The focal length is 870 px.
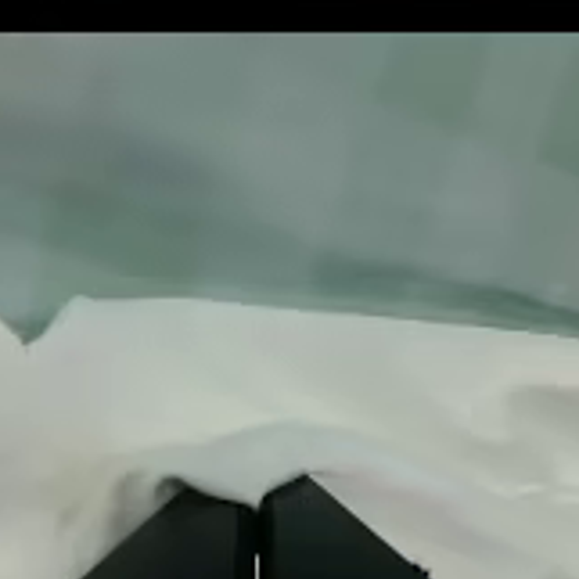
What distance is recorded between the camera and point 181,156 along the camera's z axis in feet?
0.645

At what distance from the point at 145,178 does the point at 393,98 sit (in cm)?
7.5

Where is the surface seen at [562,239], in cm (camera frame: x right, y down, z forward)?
(9.5, -1.7, 30.3)

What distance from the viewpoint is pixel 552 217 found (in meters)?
0.295

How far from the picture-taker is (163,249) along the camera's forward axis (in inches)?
7.96

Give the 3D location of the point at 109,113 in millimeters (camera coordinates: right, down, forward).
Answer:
(-38, -37, 182)

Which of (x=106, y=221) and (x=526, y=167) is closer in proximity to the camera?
(x=106, y=221)

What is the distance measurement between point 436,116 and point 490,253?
5.7cm

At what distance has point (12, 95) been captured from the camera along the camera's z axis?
0.168 m

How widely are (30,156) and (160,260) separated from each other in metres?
0.041

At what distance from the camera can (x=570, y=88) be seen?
0.911 feet

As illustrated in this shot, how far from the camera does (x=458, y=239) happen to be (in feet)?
0.879

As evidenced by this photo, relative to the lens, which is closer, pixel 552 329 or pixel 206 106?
pixel 206 106

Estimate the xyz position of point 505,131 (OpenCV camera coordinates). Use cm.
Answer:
(6.5, -4.7, 26.5)

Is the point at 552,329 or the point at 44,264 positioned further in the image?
the point at 552,329

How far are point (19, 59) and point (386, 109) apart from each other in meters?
0.100

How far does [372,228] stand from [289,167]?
3.7 centimetres

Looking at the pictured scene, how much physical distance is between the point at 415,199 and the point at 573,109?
7.1 centimetres

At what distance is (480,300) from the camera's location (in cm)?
28.7

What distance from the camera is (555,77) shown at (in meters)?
0.272

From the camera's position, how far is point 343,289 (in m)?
0.245
